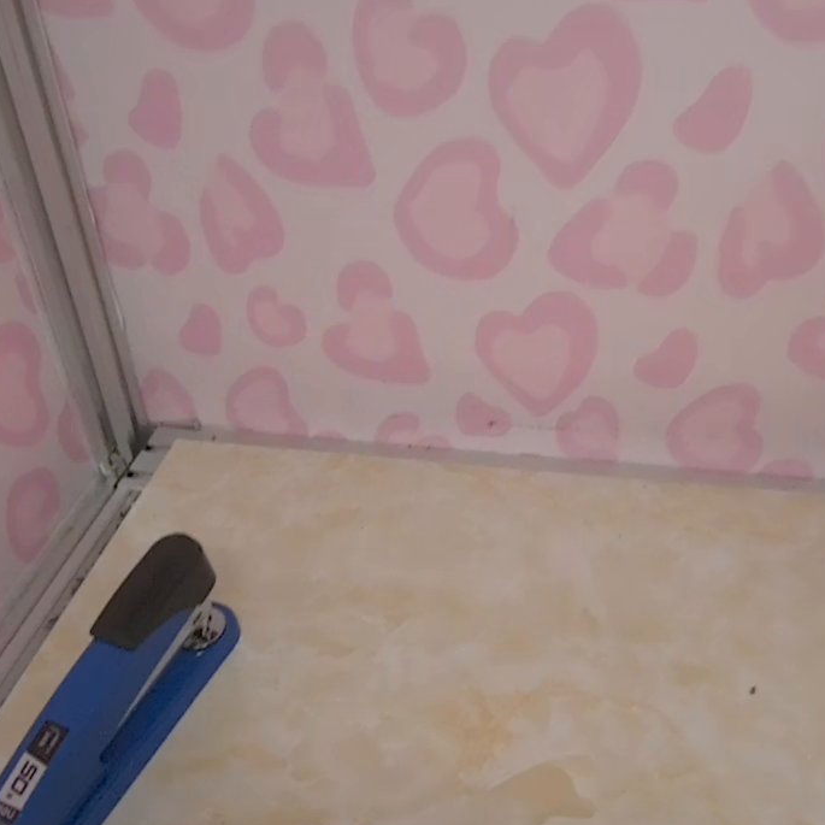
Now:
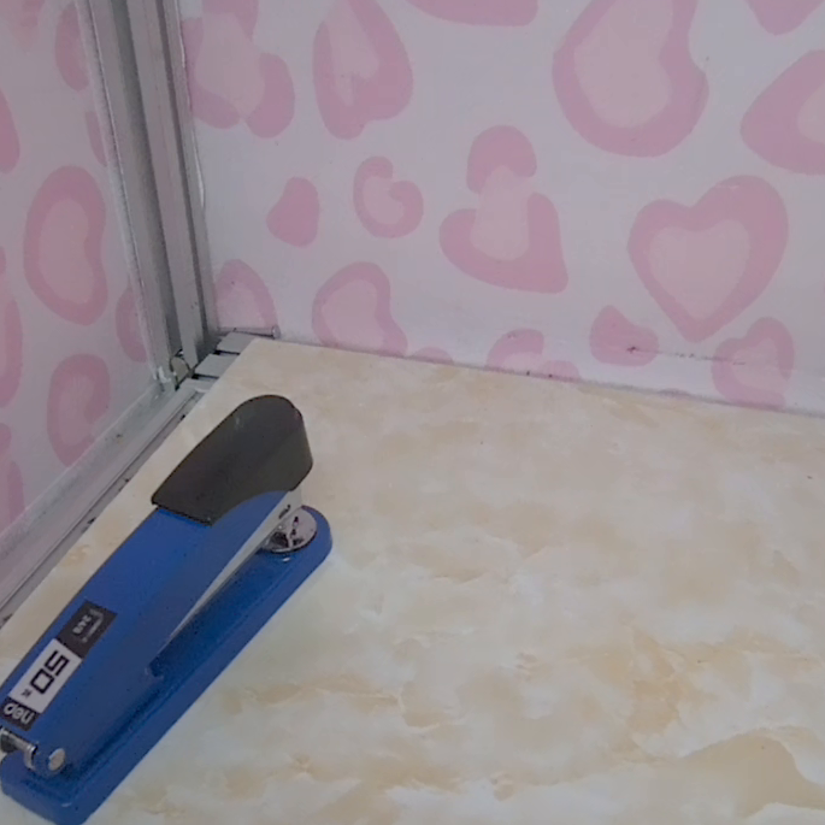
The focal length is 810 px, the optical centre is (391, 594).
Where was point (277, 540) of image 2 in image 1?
[196, 636]
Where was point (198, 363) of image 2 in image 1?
[132, 459]
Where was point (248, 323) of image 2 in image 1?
[173, 418]
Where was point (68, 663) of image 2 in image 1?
[37, 769]
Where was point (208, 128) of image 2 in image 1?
[120, 269]
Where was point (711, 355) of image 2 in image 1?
[554, 426]
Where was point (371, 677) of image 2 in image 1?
[268, 745]
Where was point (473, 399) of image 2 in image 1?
[358, 485]
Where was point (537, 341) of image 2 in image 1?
[414, 421]
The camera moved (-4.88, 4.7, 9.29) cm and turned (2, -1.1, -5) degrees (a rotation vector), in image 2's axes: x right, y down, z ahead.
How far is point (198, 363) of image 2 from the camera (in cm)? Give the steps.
Same point in image 1: (132, 459)
Lens distortion: small, but non-square pixels can throw off triangulation
Depth ≈ 49.8 cm
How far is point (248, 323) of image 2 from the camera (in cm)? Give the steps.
Same point in image 1: (173, 418)
Lens distortion: small, but non-square pixels can throw off triangulation
Depth ≈ 51.2 cm
